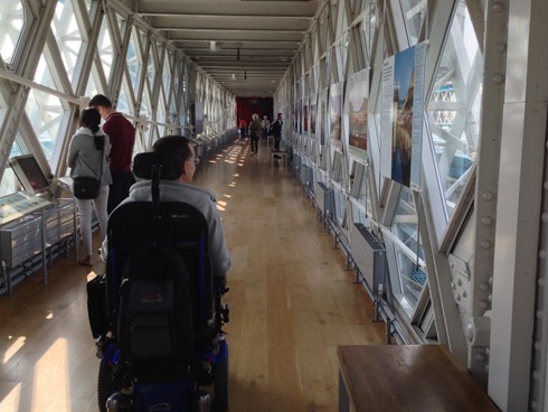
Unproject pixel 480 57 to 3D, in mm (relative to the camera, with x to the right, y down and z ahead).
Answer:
(869, -624, 2582)

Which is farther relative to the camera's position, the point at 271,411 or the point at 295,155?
the point at 295,155

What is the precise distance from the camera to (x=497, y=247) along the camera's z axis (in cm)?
206

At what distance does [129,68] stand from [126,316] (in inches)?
339

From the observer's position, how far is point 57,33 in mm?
6752

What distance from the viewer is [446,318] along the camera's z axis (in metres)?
2.68

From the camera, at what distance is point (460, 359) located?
8.31 ft

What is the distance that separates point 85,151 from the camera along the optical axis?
5192 millimetres

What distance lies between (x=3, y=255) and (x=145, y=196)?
246 centimetres

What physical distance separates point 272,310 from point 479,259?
2446 mm

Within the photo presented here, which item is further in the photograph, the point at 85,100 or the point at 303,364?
the point at 85,100

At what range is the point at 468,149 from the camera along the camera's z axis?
9.30 ft

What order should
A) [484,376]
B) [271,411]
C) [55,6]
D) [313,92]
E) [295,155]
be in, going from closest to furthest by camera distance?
[484,376]
[271,411]
[55,6]
[313,92]
[295,155]

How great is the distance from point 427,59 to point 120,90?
661 cm

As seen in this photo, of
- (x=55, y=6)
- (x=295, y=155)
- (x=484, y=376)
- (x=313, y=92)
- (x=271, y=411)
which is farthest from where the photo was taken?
(x=295, y=155)

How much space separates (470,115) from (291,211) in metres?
6.27

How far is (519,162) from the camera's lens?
1867 mm

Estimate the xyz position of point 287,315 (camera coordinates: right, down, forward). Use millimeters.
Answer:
(101, 785, 4365)

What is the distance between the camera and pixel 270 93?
3669 cm

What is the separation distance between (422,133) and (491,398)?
1.54 meters

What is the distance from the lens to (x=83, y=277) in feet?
17.5

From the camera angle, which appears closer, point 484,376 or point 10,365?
point 484,376

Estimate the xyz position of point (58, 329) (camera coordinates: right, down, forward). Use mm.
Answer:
(-1428, 820, 4031)
